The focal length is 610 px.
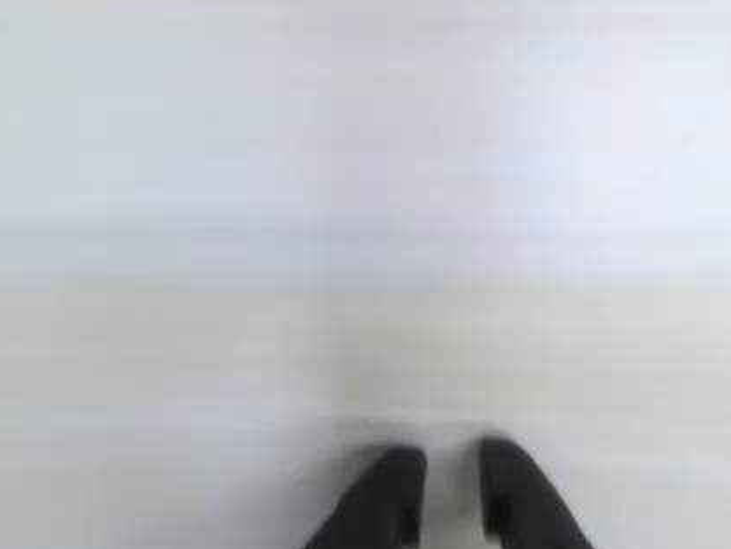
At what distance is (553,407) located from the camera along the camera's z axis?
0.117 meters

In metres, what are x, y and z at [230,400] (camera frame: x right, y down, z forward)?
(-0.027, 0.025, 0.120)

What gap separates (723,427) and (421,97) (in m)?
0.085

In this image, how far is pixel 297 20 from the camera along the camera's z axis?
12.0cm

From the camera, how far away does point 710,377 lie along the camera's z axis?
0.116 metres

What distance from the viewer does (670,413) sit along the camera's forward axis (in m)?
0.116

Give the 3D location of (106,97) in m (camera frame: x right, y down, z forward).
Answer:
(-0.052, -0.035, 0.122)

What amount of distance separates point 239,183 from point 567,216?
2.54 inches

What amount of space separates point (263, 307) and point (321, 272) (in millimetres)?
13

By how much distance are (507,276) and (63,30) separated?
10.1cm

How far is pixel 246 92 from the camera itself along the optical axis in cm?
12.1

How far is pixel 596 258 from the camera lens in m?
0.117

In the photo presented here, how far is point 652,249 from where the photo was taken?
0.117m

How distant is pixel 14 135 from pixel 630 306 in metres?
0.126

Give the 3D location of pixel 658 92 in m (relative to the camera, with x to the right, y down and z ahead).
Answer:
(0.056, -0.035, 0.117)

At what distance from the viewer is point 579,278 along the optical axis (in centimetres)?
11.7

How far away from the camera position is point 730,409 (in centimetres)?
11.6

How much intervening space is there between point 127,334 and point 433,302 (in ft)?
0.201
